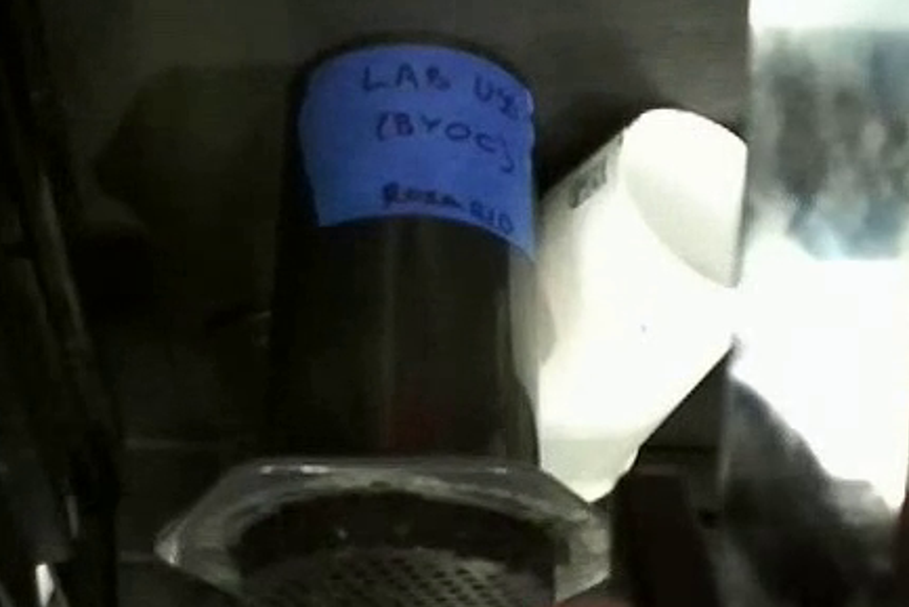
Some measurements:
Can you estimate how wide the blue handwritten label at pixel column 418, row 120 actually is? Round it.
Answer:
6 cm.
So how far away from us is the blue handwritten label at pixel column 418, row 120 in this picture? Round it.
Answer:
35 cm.
